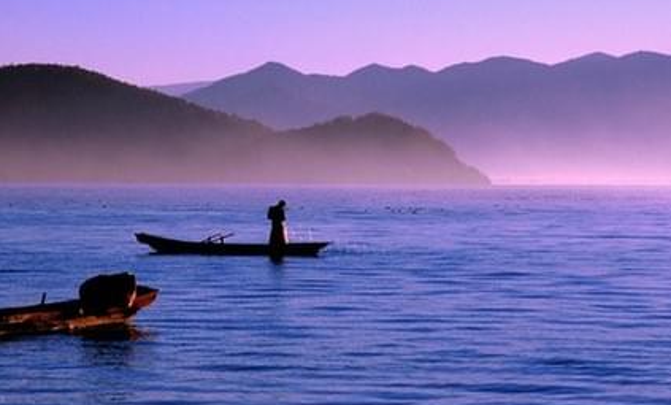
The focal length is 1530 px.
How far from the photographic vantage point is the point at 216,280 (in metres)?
55.3

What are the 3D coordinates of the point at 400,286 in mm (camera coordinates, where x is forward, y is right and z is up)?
(52012, 2205, -2858)

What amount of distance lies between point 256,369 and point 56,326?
7315 mm

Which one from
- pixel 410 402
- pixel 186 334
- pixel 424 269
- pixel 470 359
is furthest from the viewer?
pixel 424 269

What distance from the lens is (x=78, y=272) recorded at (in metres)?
64.2

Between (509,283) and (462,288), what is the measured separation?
3206 millimetres

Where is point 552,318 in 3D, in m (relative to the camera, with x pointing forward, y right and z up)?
(38.98, 5.50, -2.94)

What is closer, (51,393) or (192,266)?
(51,393)

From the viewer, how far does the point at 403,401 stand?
76.1ft

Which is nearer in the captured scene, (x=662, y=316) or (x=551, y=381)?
(x=551, y=381)

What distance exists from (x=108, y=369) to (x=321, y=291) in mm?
21908

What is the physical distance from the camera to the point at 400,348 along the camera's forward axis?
31.0m

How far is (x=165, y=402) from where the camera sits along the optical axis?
23.0 metres

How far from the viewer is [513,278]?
5690cm

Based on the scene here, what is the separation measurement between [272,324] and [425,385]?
39.4 feet

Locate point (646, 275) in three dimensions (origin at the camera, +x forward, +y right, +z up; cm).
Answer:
(5927, 1192, -280)

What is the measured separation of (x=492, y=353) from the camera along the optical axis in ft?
98.7

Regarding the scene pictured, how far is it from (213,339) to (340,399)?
1050cm

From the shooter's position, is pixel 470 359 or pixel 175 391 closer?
pixel 175 391

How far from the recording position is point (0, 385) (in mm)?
24921

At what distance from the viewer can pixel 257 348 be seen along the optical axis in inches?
1219

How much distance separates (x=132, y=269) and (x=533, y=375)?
4168cm

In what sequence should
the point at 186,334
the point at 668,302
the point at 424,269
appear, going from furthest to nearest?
the point at 424,269, the point at 668,302, the point at 186,334
